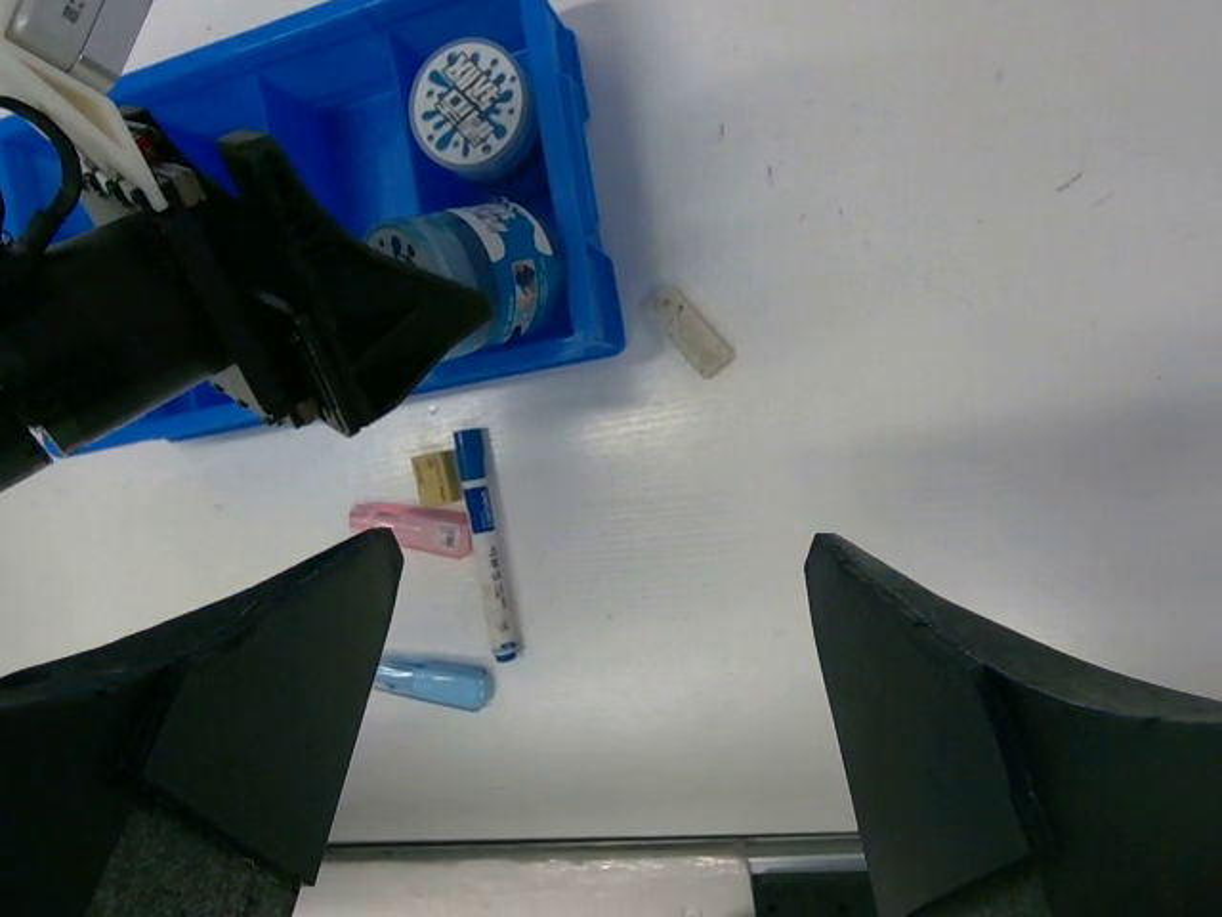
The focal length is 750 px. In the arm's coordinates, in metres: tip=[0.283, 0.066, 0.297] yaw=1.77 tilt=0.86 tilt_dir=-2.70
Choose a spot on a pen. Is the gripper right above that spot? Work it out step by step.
Pen: pixel (468, 440)
Going straight down, the gripper lands at: (756, 466)
Offset right in the picture ≈ -0.169 m
Offset up in the picture ≈ 0.014 m
Picture right, in the arm's axes = (cos(yaw), sin(yaw)) = (cos(1.77), sin(1.77)) = (-0.198, 0.980)
Picture up, in the arm's axes = (-sin(yaw), cos(yaw)) = (-0.980, -0.198)
Move = offset right × picture right + offset up × picture up = -0.169 × (-0.198, 0.980) + 0.014 × (-0.980, -0.198) = (0.020, -0.168) m
New position = tip + move = (0.283, 0.066) + (0.020, -0.168) = (0.303, -0.102) m
Distance to move = √(0.020² + (-0.168)²) = 0.169 m
Lined up (within 0.02 m)? 0.169 ≥ 0.02, so no
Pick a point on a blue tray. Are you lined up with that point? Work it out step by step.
Blue tray: pixel (329, 71)
Going straight down, the gripper lands at: (756, 466)
Offset right in the picture ≈ -0.233 m
Offset up in the picture ≈ 0.222 m
Picture right, in the arm's axes = (cos(yaw), sin(yaw)) = (cos(1.77), sin(1.77)) = (-0.198, 0.980)
Picture up, in the arm's axes = (-sin(yaw), cos(yaw)) = (-0.980, -0.198)
Move = offset right × picture right + offset up × picture up = -0.233 × (-0.198, 0.980) + 0.222 × (-0.980, -0.198) = (-0.171, -0.272) m
New position = tip + move = (0.283, 0.066) + (-0.171, -0.272) = (0.112, -0.206) m
Distance to move = √((-0.171)² + (-0.272)²) = 0.321 m
Lined up (within 0.02 m)? 0.321 ≥ 0.02, so no
